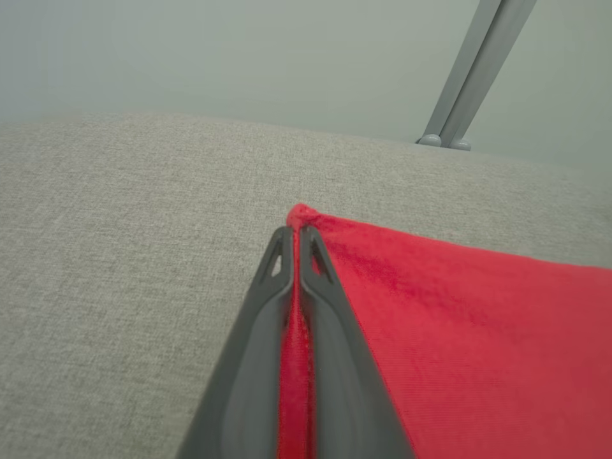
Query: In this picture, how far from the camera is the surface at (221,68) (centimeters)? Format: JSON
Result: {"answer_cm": 47.2}
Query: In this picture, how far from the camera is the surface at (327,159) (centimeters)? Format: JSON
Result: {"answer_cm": 23.2}
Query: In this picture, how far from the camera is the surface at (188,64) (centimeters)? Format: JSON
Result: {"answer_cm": 46.7}
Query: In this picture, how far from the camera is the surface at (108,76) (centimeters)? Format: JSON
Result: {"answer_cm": 47.8}
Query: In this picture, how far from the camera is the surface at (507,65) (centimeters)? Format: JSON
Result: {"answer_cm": 47.9}
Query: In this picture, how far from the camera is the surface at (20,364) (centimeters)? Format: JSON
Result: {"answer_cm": 10.8}
